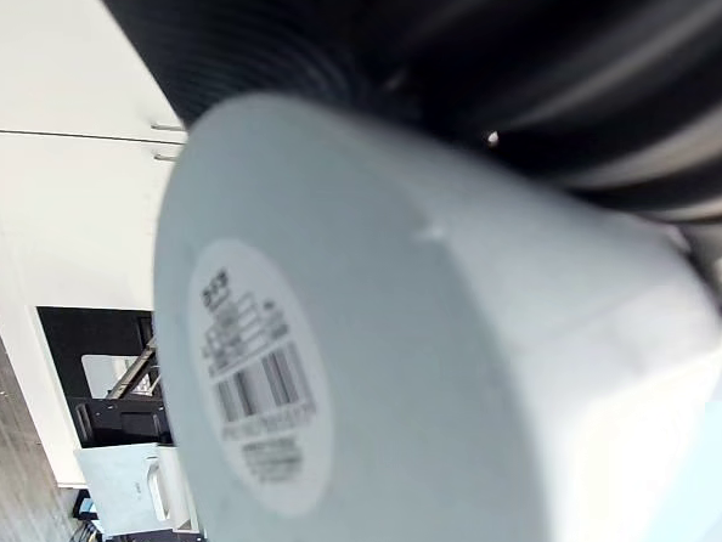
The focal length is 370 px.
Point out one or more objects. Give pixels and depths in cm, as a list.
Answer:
- round sticker (259,394): 8.0 cm

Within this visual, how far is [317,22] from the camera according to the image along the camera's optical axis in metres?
0.049

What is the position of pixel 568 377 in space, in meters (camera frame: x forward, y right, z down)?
(0.049, 0.028, 0.014)

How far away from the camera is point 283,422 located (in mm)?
75

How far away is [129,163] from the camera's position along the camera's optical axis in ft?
2.734

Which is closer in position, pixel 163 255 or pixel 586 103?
pixel 586 103

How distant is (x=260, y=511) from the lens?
0.280ft

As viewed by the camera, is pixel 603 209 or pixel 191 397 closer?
pixel 603 209

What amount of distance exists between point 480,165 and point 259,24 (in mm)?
39

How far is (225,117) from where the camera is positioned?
72 mm

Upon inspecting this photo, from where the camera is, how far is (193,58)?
66 millimetres

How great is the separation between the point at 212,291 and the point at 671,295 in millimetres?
92

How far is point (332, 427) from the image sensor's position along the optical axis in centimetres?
6.6

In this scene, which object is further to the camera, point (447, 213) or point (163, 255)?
point (163, 255)

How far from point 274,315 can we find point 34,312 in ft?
4.158

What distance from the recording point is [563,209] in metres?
0.062

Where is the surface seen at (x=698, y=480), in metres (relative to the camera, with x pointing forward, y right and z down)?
(0.098, 0.093, 0.058)

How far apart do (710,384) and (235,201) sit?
9.6 cm
